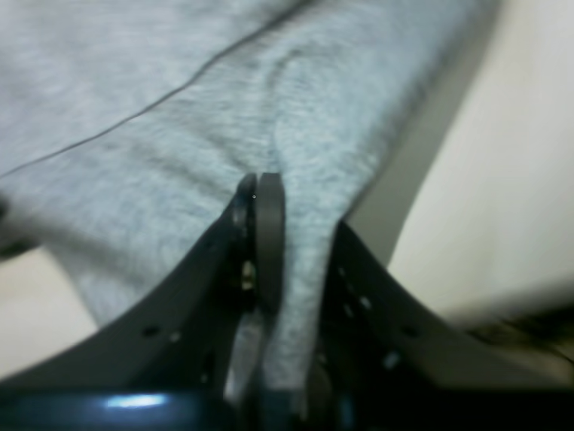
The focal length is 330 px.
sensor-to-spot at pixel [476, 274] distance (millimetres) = 112
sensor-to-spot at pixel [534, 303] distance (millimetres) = 108
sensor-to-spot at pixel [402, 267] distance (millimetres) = 117
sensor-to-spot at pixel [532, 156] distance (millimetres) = 114
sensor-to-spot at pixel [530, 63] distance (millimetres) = 121
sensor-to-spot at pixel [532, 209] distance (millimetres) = 111
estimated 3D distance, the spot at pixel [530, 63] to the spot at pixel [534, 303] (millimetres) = 90
